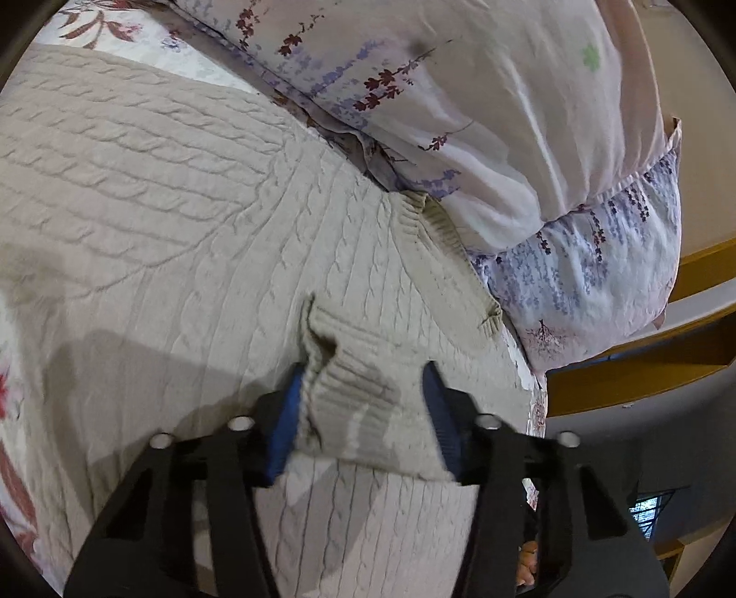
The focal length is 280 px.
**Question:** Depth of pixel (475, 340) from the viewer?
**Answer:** 11.3 inches

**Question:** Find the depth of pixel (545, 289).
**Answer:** 13.4 inches

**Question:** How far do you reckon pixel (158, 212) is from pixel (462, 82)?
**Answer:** 7.1 inches

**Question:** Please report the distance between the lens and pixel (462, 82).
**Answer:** 5.1 inches

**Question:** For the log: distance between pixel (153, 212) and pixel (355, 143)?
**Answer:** 6.6 inches

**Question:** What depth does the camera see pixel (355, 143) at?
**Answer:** 8.0 inches

